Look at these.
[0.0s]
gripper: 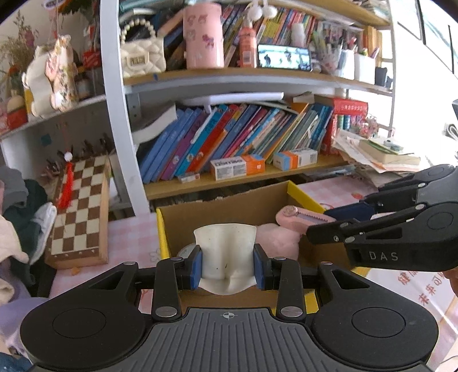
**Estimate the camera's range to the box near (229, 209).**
14.2 in

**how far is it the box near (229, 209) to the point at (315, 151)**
16.8 in

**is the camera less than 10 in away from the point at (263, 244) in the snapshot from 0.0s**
no

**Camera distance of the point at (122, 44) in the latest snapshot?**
13.1 in

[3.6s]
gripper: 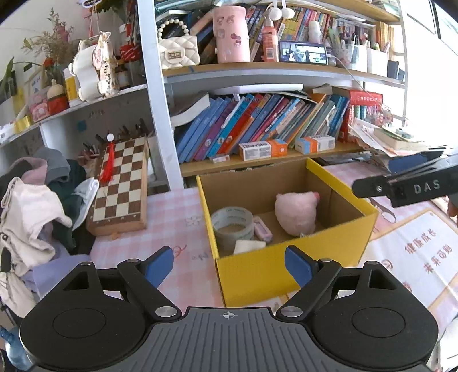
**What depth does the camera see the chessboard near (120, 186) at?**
18.4 in

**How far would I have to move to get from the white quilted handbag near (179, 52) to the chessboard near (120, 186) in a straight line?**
14.2 in

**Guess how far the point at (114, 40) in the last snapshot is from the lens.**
18.1 in

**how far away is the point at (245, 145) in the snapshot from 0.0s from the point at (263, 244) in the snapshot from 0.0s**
14.4 in

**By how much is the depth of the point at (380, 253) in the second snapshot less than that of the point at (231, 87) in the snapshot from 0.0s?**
13.3 in

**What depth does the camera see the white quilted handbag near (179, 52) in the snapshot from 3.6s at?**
16.8 in

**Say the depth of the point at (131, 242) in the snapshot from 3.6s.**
16.6 in

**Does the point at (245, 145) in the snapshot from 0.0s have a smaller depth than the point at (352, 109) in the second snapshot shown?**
yes

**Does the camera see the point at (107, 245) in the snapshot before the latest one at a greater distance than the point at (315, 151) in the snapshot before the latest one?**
no

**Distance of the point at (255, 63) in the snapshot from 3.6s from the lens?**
18.9 in

